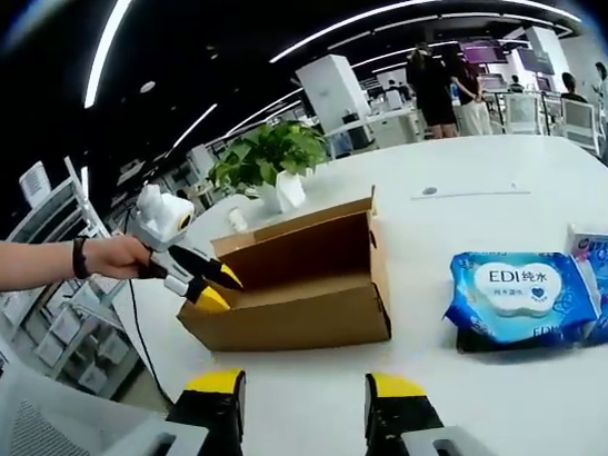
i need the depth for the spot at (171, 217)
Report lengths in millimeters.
Maybe 264 mm.
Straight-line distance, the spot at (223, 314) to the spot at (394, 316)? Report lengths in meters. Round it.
That's roughly 0.21 m.
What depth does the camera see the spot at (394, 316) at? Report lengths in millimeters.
Approximately 254 mm.
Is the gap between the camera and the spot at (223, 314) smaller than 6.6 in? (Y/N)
N.
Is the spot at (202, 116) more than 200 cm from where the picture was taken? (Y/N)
Y.
